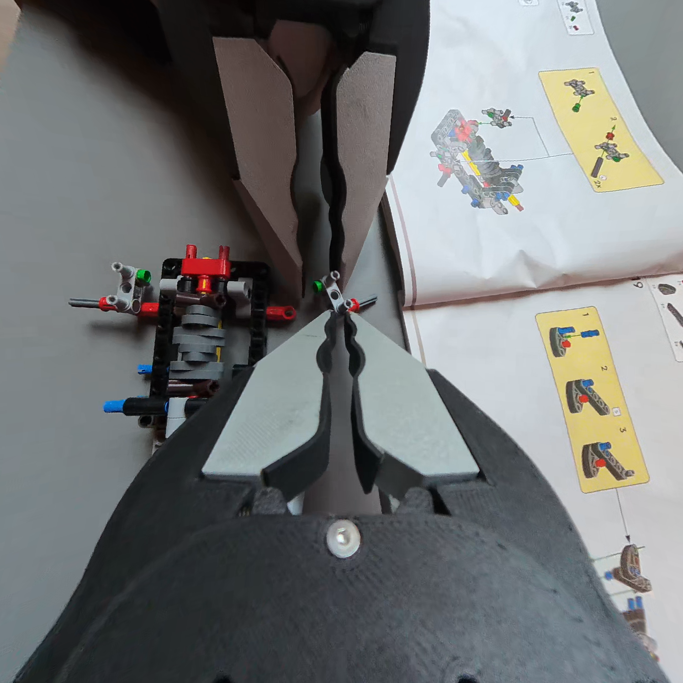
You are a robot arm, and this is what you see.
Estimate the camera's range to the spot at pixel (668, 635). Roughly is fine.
14 centimetres
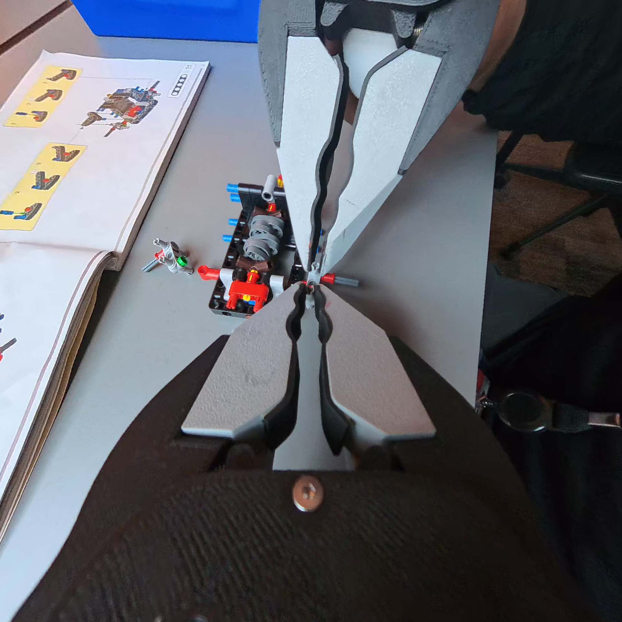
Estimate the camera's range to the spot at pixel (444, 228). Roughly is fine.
20 centimetres
